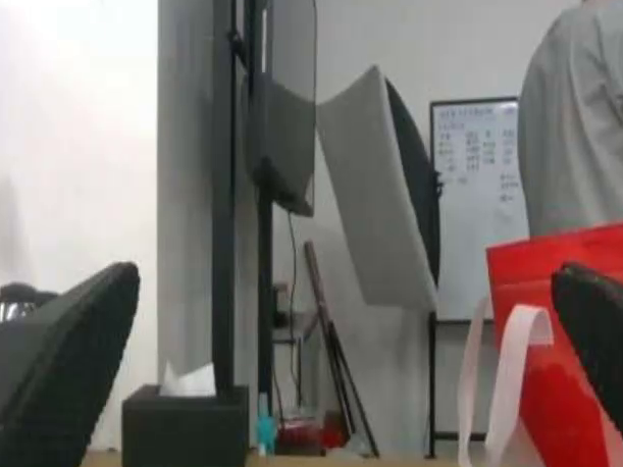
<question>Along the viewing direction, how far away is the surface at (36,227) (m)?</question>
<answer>It's roughly 0.936 metres from the lens.</answer>
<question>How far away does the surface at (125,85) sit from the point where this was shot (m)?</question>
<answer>About 0.935 metres from the camera.</answer>
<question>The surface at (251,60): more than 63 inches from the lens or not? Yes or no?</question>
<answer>no</answer>
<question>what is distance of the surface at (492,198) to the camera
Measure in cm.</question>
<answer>Depth: 269.8 centimetres.</answer>
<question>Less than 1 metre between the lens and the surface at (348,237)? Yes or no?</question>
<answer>no</answer>
